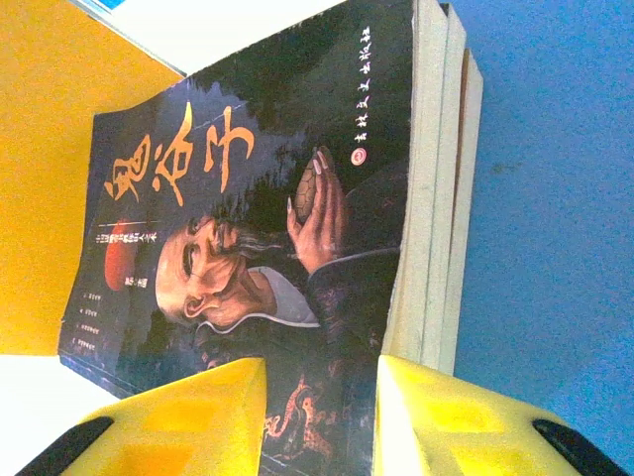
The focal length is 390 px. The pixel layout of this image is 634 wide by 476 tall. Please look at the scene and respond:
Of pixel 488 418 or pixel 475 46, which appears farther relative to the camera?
pixel 475 46

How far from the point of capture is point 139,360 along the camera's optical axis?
0.16 metres

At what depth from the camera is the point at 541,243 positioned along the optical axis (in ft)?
0.38

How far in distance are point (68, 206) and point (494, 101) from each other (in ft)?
0.73

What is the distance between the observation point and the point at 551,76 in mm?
125

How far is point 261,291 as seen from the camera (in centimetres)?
12.0

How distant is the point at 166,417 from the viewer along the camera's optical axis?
0.232 ft

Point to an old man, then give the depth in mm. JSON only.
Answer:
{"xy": [230, 282], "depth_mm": 131}

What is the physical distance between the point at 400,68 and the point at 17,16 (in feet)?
0.71

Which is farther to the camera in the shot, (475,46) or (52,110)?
(52,110)

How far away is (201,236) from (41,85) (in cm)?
14.9

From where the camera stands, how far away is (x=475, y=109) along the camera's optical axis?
134 mm

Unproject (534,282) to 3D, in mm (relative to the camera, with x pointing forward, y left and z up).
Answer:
(113, -64, -13)

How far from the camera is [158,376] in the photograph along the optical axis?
147 mm

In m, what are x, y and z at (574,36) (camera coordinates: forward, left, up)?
(0.124, -0.083, 0.065)

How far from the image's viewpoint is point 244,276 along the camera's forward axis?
0.415 feet

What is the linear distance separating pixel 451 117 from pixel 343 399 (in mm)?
85
